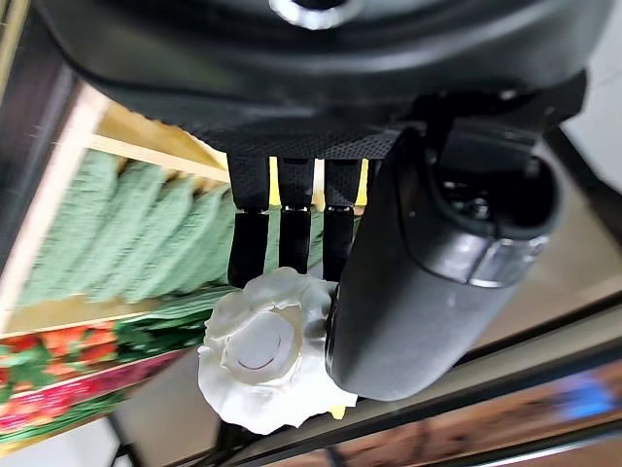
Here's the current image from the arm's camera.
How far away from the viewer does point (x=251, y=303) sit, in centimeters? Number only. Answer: 10.3
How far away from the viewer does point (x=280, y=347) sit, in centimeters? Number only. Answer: 9.4
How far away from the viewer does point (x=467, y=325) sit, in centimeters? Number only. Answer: 5.8
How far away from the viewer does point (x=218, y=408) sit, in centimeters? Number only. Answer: 9.9
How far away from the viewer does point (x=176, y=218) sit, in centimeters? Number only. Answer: 38.7
